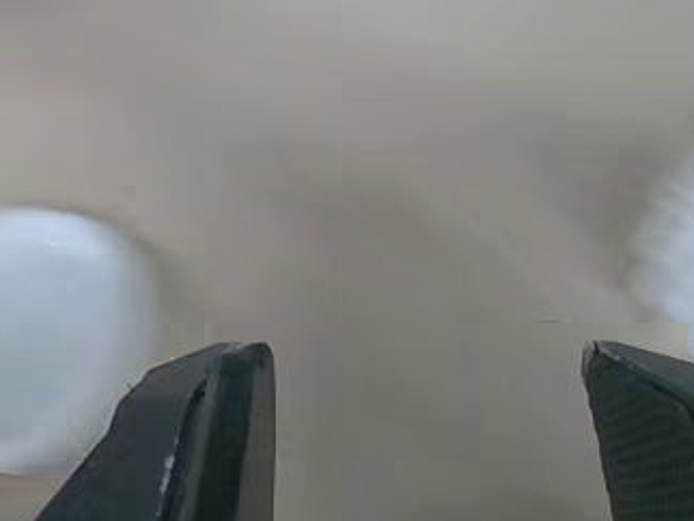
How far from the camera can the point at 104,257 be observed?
194mm

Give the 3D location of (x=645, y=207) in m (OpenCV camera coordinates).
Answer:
(0.064, -0.011, 0.182)

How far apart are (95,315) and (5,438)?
0.032 m

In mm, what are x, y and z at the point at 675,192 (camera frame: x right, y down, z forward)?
(71, -15, 184)

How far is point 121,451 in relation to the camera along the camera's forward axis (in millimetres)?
69

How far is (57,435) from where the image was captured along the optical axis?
0.165 metres

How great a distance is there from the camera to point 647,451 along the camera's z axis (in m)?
0.083

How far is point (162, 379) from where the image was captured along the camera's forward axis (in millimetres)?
80

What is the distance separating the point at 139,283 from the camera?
7.38 inches

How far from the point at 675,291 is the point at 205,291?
97mm

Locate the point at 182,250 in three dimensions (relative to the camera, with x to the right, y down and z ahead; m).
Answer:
(-0.037, -0.002, 0.192)

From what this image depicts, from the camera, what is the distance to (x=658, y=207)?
0.182 metres

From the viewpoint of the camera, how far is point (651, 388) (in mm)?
82

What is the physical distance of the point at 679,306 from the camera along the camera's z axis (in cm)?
16.6
